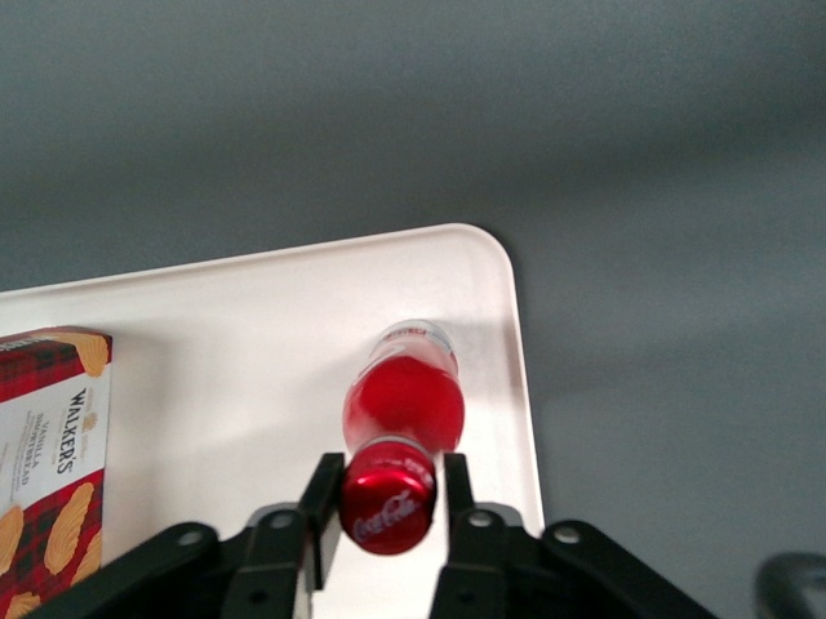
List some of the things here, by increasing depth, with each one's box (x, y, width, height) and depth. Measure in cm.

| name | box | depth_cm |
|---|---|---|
| red shortbread cookie box | [0, 326, 112, 293] | 27.5 |
| white tray | [0, 224, 543, 395] | 32.0 |

